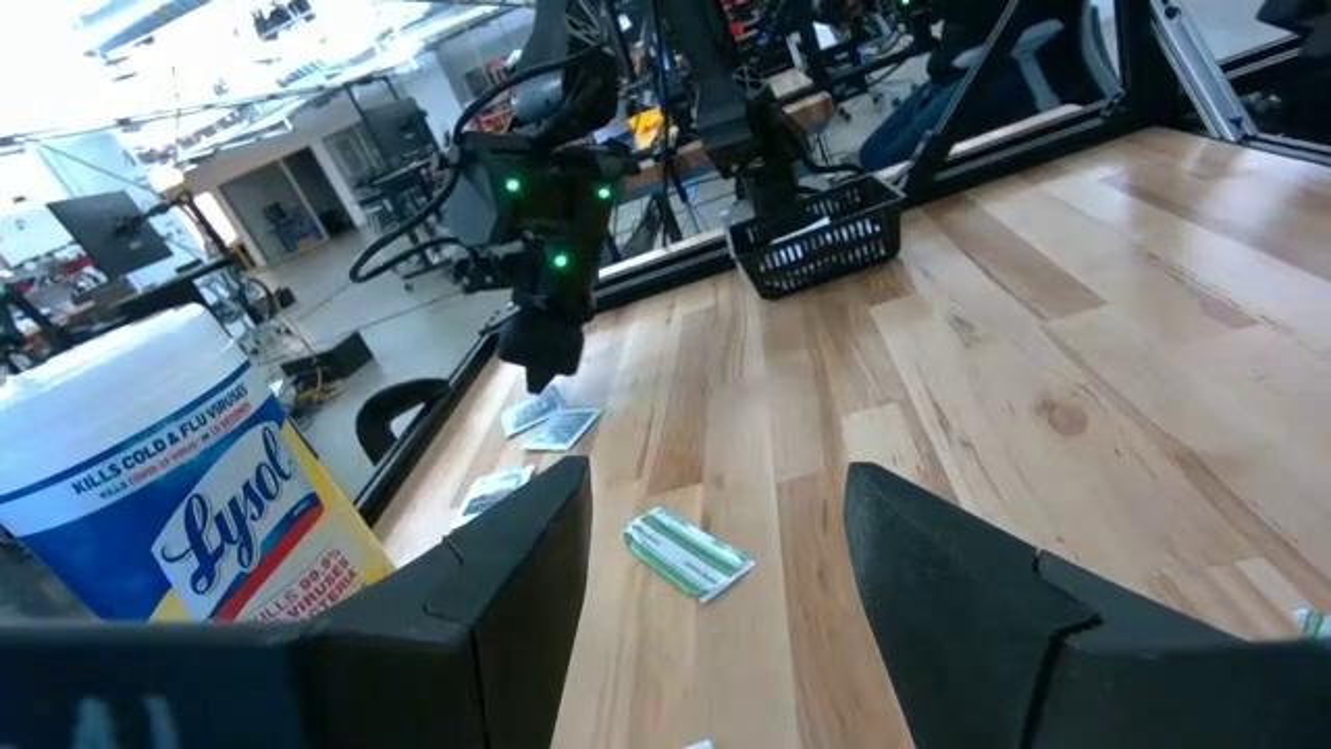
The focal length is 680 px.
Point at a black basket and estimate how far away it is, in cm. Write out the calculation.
Position in the image: (793, 263)
Endpoints: (743, 267), (899, 209)
Apparent size = sqrt((899 - 743)^2 + (267 - 209)^2) = 166 px
True size ≈ 15.3 cm
Depth = focal length * true size / apparent size = 680 * 15.3 / 166 = 62.7 cm
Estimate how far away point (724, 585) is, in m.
0.334
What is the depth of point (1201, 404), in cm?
32.8
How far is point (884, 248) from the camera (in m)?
0.640
